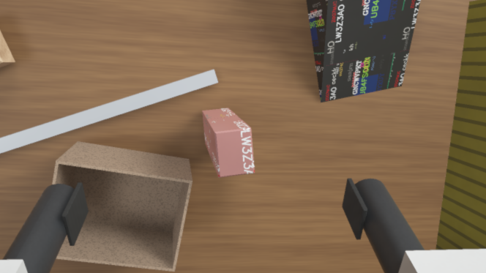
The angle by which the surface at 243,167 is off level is 0 deg.
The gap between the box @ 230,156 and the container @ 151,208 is 0.7 in.
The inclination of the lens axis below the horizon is 74 deg.
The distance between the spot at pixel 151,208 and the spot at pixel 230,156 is 4.4 in.
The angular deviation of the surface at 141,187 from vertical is 90 deg.
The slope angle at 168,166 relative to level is 90 deg.
